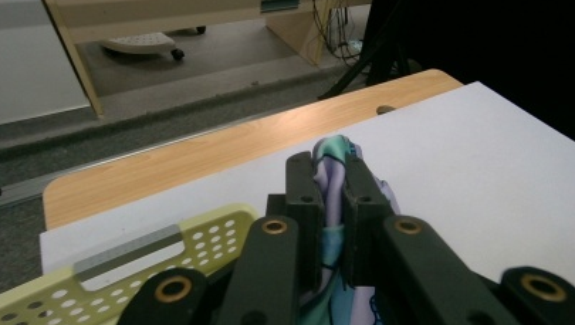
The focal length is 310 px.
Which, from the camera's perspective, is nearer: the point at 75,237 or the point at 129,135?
the point at 75,237

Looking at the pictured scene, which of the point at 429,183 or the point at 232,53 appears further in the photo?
the point at 232,53

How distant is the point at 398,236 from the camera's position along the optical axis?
0.222 ft

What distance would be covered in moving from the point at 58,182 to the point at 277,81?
1358 mm

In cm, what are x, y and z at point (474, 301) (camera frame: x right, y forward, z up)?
(3.1, 5.0, -2.3)

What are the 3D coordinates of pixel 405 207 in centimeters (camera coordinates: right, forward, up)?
(15.6, 40.6, -6.0)

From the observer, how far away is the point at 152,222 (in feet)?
1.152

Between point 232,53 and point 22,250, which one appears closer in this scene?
point 22,250

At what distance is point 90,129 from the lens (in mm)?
1273

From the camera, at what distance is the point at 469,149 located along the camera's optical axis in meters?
0.502

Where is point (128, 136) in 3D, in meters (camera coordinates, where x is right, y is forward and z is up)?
(-0.657, 1.276, 0.106)

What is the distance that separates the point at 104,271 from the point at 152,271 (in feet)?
0.137

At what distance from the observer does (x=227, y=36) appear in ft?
6.319

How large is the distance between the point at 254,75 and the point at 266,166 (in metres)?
1.331

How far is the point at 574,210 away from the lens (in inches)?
17.12

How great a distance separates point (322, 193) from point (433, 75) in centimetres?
71.3

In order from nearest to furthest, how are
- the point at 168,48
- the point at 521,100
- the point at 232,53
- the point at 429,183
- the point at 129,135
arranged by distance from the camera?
1. the point at 429,183
2. the point at 521,100
3. the point at 129,135
4. the point at 168,48
5. the point at 232,53

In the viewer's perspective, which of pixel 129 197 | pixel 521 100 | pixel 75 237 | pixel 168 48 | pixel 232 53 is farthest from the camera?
pixel 232 53

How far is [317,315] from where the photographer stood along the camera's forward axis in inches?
3.40

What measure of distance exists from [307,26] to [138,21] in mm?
892

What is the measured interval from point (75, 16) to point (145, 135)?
475 millimetres

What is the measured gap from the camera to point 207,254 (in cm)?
29.9

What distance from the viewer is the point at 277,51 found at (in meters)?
1.862
